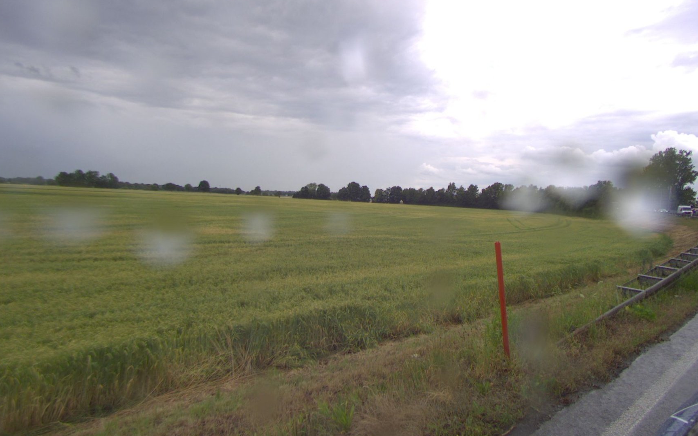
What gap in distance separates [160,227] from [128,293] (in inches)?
754

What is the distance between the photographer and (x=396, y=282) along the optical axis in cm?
1111

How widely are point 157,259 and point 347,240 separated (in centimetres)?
1187

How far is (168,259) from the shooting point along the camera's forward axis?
1418cm

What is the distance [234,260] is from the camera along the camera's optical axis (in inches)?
561

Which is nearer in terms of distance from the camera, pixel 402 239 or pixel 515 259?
pixel 515 259

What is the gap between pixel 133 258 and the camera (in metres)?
14.3

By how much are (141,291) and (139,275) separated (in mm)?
2190

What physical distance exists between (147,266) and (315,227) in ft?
69.6

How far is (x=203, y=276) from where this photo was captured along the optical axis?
1115 centimetres

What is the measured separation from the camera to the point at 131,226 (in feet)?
87.1

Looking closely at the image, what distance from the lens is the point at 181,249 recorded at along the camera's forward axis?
1712cm

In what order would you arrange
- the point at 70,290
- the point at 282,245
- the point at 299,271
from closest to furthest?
the point at 70,290 → the point at 299,271 → the point at 282,245

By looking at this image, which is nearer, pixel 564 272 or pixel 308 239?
pixel 564 272

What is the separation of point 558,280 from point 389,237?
1436 centimetres

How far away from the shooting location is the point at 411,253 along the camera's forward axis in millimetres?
18457

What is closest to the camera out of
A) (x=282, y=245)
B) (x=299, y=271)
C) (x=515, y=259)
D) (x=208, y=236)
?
(x=299, y=271)

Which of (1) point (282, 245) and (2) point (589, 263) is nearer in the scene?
(2) point (589, 263)

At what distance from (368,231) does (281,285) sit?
2174 cm

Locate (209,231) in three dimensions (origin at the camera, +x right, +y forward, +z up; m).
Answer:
(-8.44, 24.79, -0.79)

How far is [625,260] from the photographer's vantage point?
63.3 ft

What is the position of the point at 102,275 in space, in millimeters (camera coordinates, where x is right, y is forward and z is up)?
(-6388, 10660, -1430)

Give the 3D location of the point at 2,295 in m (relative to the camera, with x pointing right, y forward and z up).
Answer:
(-7.00, 8.37, -1.50)
